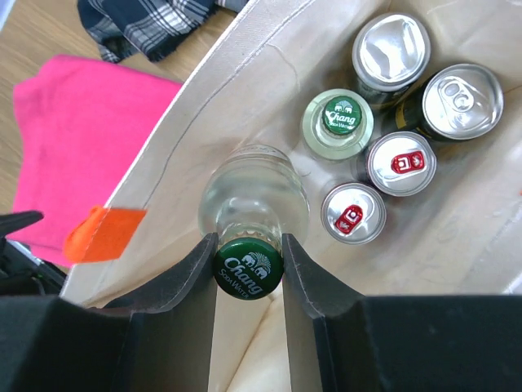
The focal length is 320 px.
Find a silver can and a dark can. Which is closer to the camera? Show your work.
Silver can: pixel (354, 210), depth ≈ 26.0 cm
Dark can: pixel (457, 105), depth ≈ 22.8 cm
Depths: 22.8 < 26.0
Closer to the camera: dark can
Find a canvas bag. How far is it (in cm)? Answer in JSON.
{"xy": [450, 238], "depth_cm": 20.5}
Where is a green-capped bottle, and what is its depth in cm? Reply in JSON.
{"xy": [254, 202], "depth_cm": 15.4}
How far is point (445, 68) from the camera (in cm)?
22.9
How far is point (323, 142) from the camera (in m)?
0.26
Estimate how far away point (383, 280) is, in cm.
23.9
